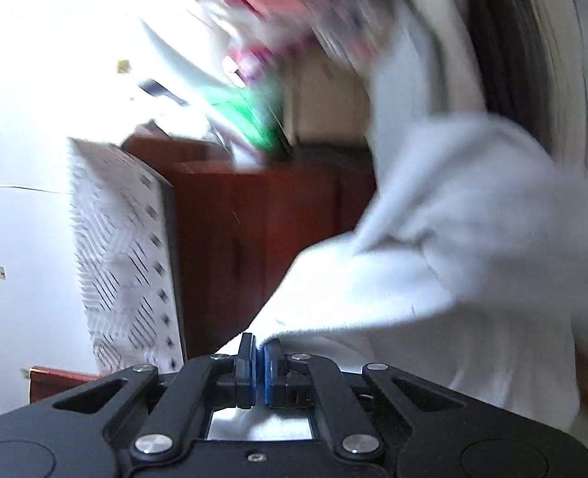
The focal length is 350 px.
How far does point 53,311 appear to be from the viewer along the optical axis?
143.6 cm

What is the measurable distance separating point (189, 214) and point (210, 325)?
0.239m

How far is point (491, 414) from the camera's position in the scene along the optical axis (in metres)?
0.061

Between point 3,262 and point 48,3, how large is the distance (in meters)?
1.362

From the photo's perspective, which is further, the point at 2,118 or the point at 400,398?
the point at 2,118

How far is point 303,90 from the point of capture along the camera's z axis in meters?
0.934

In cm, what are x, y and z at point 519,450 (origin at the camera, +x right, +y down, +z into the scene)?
(4.5, 3.8, 4.8)

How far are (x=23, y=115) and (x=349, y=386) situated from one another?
6.020ft

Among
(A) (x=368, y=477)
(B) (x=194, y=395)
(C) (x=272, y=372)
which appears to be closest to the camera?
(A) (x=368, y=477)

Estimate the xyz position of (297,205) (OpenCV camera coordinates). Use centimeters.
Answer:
(0.7, -6.2, 66.0)

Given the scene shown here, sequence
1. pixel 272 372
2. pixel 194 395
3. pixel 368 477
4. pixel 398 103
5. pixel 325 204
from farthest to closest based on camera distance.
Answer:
pixel 325 204
pixel 398 103
pixel 272 372
pixel 194 395
pixel 368 477

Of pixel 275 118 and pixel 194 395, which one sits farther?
pixel 275 118

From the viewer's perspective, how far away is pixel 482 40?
307 mm

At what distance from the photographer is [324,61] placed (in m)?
0.916

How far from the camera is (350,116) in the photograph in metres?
0.953

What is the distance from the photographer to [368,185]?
654mm

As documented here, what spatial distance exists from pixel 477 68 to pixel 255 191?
44.7cm

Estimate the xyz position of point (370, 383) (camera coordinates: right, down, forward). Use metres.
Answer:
(0.020, 0.037, 0.084)

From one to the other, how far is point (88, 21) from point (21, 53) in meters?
0.388

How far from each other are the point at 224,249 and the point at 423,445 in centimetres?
64.1

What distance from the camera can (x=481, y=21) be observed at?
0.981ft

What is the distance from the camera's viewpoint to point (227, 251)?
67.4 centimetres

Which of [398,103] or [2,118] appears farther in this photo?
[2,118]
